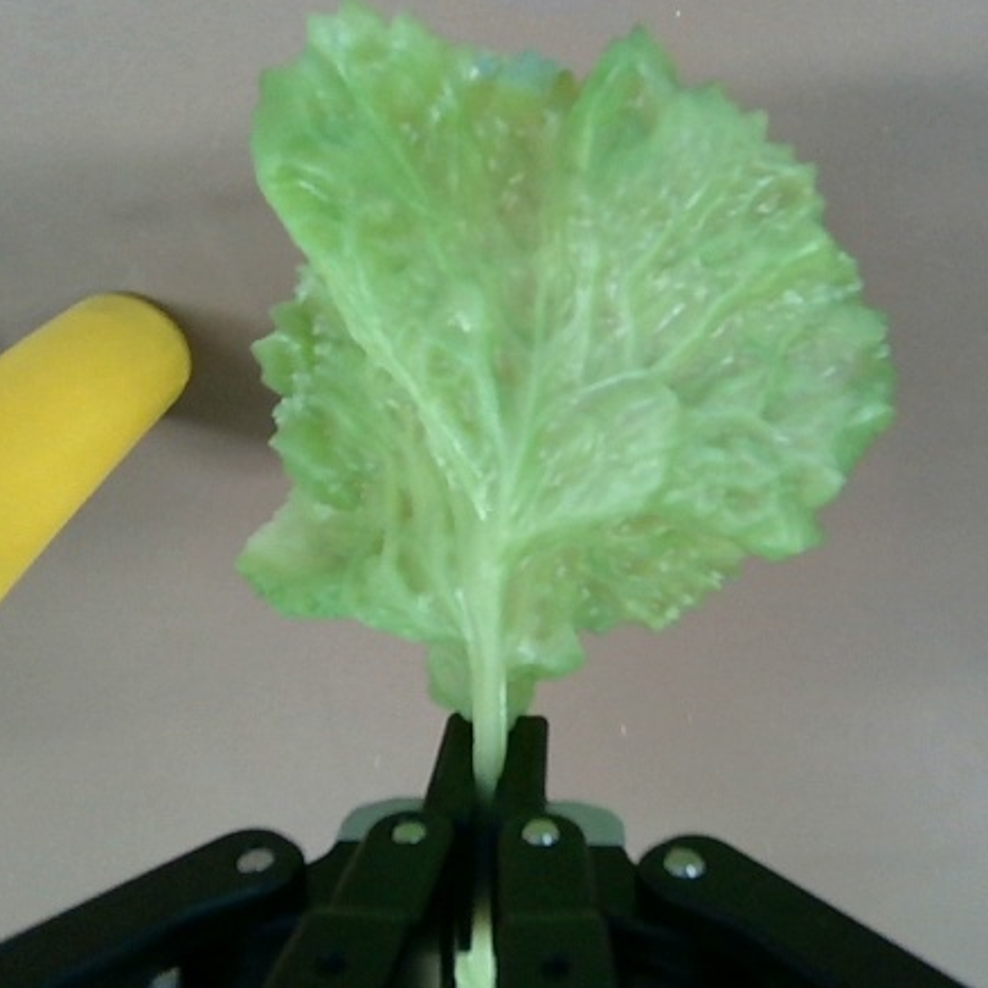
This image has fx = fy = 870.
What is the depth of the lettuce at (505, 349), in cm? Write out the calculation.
True size ≈ 13.1 cm
Edges: (284, 610), (721, 96)
Size in the image = √((721 - 284)² + (610 - 96)²) = 675 px
Distance = focal length · true size / size in the image = 870 · 13.1 / 675 = 16.9 cm
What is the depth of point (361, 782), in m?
0.434
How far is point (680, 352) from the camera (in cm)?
15.9
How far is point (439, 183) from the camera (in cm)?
15.1
